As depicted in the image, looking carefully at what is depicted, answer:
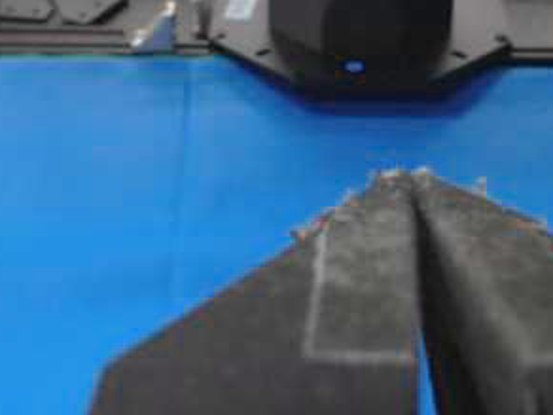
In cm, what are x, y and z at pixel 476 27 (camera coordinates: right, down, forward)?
(13.2, -11.9, 80.3)

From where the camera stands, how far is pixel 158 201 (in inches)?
27.03

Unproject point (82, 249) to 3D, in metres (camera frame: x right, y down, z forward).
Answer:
(-0.102, 0.022, 0.652)

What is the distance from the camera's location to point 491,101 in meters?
0.775

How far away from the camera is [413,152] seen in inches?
28.55

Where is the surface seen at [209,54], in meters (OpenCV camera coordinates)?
(-0.045, -0.103, 0.829)

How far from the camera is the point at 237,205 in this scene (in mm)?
679

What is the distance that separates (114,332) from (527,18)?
414 mm

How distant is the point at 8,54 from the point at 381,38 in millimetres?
263

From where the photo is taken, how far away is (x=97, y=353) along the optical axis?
0.583 meters

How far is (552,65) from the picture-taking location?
81.7 centimetres

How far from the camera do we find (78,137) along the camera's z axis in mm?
747

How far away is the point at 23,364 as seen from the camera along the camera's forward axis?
577 mm

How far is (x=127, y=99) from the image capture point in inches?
30.84

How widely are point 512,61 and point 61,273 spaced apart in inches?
13.64
